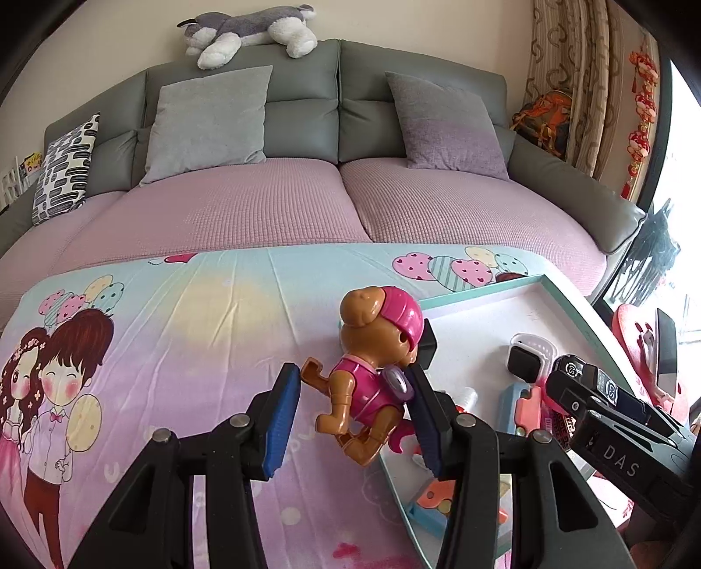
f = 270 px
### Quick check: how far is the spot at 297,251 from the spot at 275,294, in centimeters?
around 8.7 cm

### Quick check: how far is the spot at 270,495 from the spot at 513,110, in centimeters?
around 167.3 cm

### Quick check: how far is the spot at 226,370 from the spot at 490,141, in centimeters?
around 98.8 cm

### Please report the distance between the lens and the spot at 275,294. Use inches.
around 11.3 in

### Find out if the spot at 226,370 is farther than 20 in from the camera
no

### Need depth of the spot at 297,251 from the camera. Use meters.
around 0.350 m

